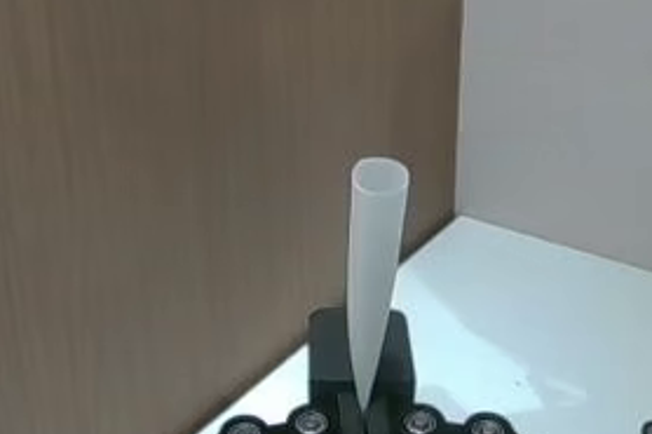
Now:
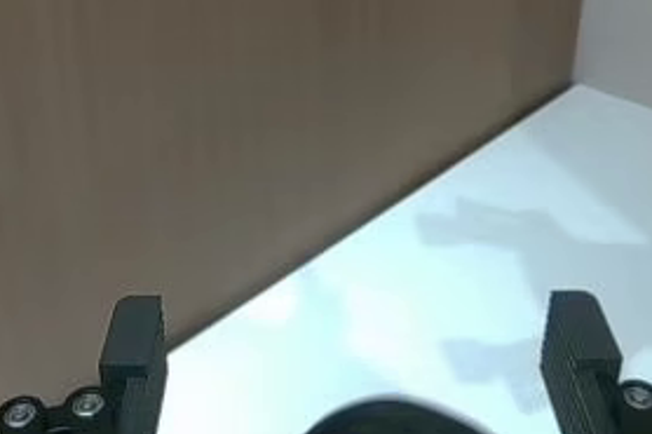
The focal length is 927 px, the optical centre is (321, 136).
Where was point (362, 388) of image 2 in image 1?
out of view
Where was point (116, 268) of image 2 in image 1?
out of view
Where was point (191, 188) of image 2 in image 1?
[81, 372]
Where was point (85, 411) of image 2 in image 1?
on the gripper
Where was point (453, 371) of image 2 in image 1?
out of view
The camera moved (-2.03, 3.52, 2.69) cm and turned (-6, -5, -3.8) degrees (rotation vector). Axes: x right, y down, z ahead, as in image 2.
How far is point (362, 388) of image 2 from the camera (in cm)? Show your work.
In image 1: out of view, so can't triangulate
Depth ≈ 42.5 cm
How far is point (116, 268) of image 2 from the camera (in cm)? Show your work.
In image 1: out of view, so can't triangulate
Depth ≈ 41.7 cm
